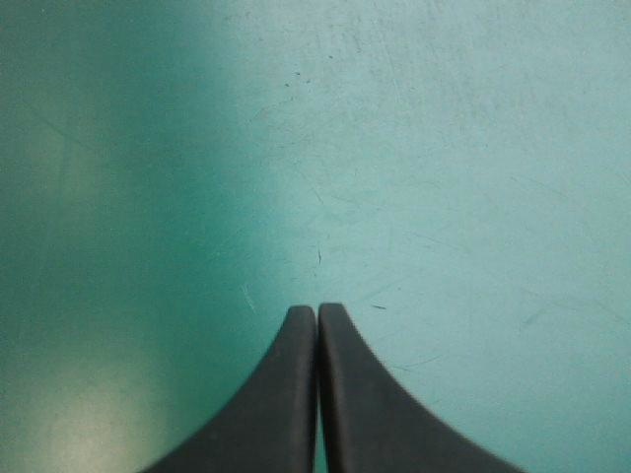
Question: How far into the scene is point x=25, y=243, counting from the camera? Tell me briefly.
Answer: Close to 32.6 cm.

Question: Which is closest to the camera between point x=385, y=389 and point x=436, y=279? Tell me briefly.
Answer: It's point x=385, y=389.

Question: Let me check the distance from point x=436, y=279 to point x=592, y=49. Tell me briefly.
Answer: Around 22.2 cm, point to point.

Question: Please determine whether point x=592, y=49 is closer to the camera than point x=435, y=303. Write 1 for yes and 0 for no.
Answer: 0

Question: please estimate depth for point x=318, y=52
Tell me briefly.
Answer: Point x=318, y=52 sits about 37.4 cm away.

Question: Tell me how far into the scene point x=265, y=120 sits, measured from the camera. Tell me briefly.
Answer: 35.6 cm from the camera.

